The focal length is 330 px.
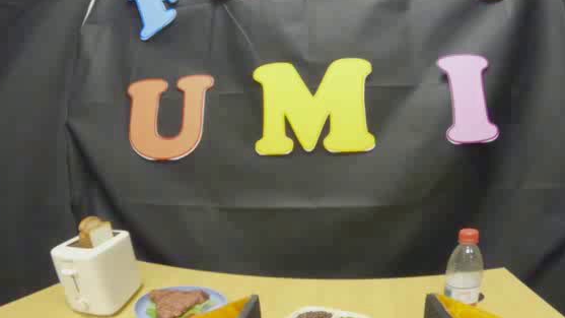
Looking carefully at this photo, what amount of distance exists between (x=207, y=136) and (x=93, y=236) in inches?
20.38

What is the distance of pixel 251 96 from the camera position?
38.71 inches

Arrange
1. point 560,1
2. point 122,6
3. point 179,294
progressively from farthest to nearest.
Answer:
point 122,6 > point 560,1 > point 179,294

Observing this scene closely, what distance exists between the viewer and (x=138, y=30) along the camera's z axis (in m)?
1.062

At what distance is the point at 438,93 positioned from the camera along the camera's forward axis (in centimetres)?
89.0

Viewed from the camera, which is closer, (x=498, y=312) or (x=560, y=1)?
(x=498, y=312)

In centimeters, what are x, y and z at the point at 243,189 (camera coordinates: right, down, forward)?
(-11.7, 10.3, 97.2)

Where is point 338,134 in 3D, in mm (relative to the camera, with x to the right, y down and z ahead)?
(160, -81, 938)

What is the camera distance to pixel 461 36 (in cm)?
88.3

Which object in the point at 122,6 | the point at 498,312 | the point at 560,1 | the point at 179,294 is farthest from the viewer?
the point at 122,6

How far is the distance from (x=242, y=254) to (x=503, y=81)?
40.48 inches

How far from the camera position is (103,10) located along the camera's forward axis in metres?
1.074

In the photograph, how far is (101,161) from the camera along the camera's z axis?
1.029m

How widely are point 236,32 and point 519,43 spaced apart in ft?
3.131

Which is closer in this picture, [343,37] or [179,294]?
[179,294]

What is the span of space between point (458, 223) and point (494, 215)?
124 mm

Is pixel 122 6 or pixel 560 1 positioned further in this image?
pixel 122 6

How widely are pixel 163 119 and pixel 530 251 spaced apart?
4.202 ft

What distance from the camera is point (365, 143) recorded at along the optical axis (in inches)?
36.38

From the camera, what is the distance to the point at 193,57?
3.336 ft

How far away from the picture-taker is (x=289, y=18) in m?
0.968

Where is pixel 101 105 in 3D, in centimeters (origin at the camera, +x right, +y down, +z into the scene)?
(-67.1, -21.4, 104.4)

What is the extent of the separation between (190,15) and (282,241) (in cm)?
91.9
